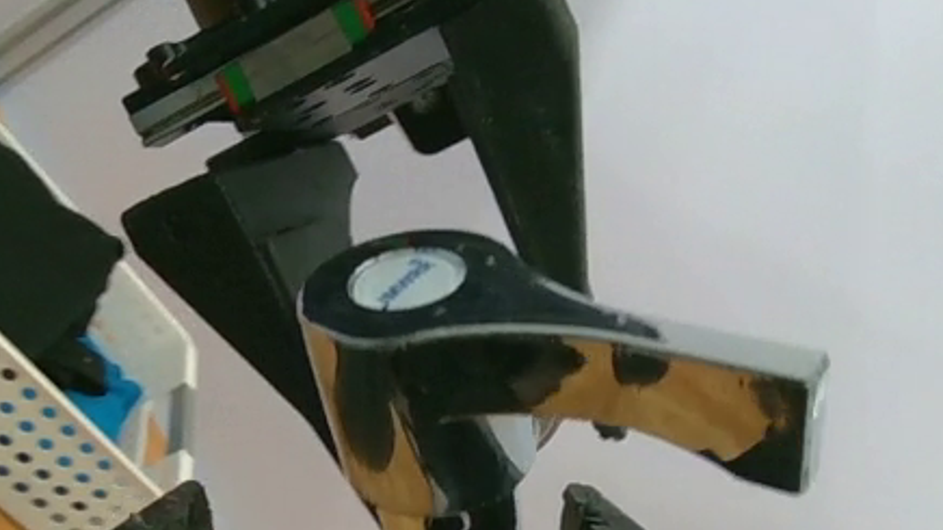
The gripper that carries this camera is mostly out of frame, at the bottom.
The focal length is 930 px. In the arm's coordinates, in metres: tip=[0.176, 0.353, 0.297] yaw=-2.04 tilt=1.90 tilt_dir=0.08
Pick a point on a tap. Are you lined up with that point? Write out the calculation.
Tap: at (468, 353)
Where the gripper would land if lowered straight down: below the picture
Offset right in the picture ≈ -0.021 m
Offset up in the picture ≈ -0.033 m, ignoring height (the point only appears above the landing spot because of the viewpoint)
Picture right, in the arm's axes = (cos(yaw), sin(yaw)) = (cos(-2.04), sin(-2.04)) = (-0.452, -0.892)
Picture up, in the arm's axes = (-sin(yaw), cos(yaw)) = (0.892, -0.452)
Move = offset right × picture right + offset up × picture up = -0.021 × (-0.452, -0.892) + (-0.033) × (0.892, -0.452) = (-0.020, 0.034) m
Goal = tip + move = (0.176, 0.353) + (-0.020, 0.034) = (0.156, 0.387) m
Length of the move = √((-0.020)² + 0.034²) = 0.039 m
Lined up (within 0.02 m)? 0.039 ≥ 0.02, so no
